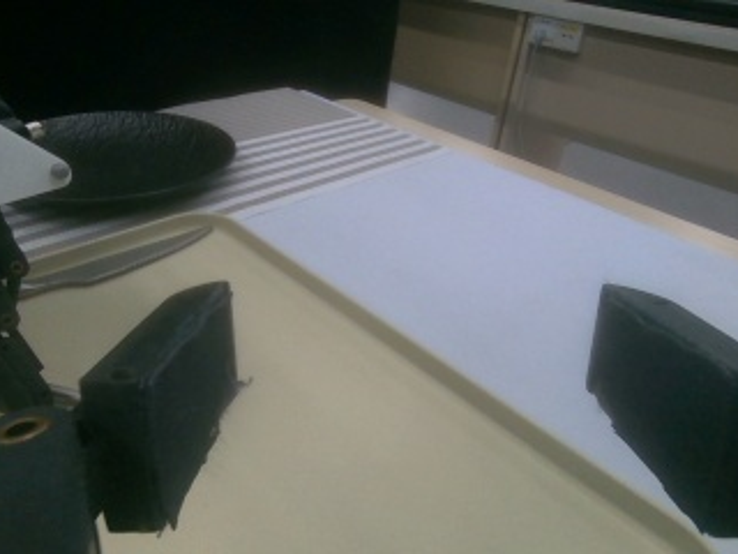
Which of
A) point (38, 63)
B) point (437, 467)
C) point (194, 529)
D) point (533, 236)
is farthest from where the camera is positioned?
point (38, 63)

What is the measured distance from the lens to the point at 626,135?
126.9cm

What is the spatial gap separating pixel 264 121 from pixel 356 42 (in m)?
0.504

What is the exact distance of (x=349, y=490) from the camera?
0.708 ft

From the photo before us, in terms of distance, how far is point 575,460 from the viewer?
0.750 feet

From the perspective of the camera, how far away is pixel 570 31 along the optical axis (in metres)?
1.273

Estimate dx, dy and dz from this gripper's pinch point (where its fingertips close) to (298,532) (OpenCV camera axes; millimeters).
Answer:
(-36, 95, 87)

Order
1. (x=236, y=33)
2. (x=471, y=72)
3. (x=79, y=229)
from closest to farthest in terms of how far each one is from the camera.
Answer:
1. (x=79, y=229)
2. (x=236, y=33)
3. (x=471, y=72)

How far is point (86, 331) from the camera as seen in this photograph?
0.899 feet

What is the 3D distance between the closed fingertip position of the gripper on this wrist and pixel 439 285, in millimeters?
241

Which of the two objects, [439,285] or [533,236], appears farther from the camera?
[533,236]

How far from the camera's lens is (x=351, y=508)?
209 mm

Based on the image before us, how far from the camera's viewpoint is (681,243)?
0.436 meters

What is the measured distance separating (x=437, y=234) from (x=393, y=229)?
0.035m

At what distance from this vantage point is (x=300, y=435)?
23.6 centimetres

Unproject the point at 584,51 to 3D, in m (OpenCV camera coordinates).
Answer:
(0.547, -0.571, 1.267)

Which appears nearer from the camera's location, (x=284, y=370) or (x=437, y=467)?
(x=437, y=467)

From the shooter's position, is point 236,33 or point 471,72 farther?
point 471,72

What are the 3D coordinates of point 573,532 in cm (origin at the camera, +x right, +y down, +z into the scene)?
(8.6, 10.8, 21.1)

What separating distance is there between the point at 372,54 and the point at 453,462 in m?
0.964

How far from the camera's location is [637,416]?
0.087 meters

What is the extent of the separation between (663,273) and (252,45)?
0.662 metres

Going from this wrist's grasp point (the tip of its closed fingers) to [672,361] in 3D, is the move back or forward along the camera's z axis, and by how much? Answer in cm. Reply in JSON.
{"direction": "back", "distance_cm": 3.3}

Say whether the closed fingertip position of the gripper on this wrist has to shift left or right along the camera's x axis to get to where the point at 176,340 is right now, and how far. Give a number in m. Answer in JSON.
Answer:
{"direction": "left", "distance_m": 0.035}

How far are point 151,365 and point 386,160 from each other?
469mm

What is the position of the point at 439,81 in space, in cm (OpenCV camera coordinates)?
(22.4, -61.9, 159.0)

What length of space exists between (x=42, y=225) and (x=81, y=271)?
0.275ft
